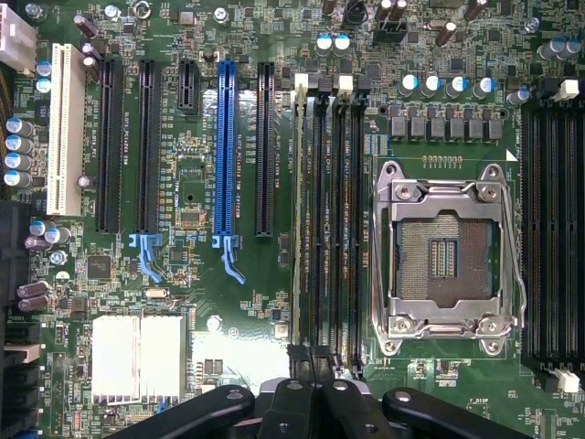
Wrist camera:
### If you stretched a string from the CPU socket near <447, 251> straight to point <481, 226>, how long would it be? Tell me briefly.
roughly 0.023 m

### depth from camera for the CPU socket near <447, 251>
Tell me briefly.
I'd estimate 0.190 m.

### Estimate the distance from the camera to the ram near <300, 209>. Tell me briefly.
I'd say 0.189 m.

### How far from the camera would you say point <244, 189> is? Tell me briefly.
Around 0.192 m.

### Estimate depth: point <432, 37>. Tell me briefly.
The depth is 0.196 m.

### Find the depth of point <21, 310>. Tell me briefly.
It's 0.177 m away.

